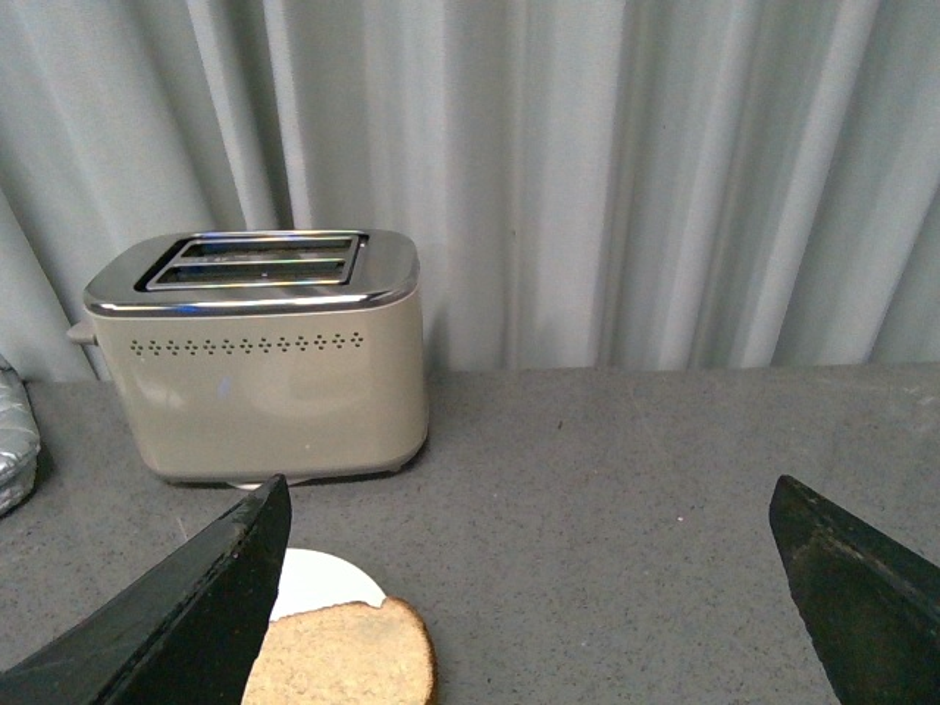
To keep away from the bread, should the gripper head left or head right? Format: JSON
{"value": "right"}

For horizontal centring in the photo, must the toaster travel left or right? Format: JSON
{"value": "right"}

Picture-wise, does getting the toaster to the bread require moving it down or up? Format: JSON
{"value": "down"}

